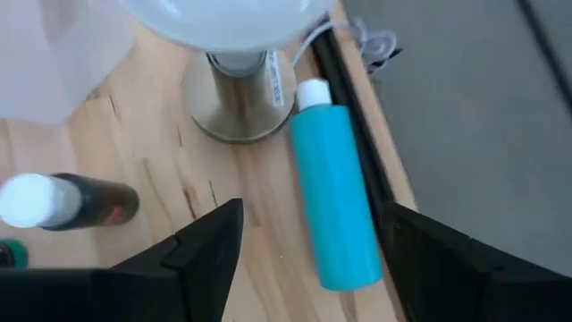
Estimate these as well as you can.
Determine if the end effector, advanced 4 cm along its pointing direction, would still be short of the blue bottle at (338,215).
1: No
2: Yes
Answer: 2
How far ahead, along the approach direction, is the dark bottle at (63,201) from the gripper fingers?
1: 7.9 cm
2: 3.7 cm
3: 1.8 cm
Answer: 2
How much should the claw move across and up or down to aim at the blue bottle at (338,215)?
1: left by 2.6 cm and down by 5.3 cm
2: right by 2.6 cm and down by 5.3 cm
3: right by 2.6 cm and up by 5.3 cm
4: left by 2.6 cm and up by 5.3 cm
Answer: 2
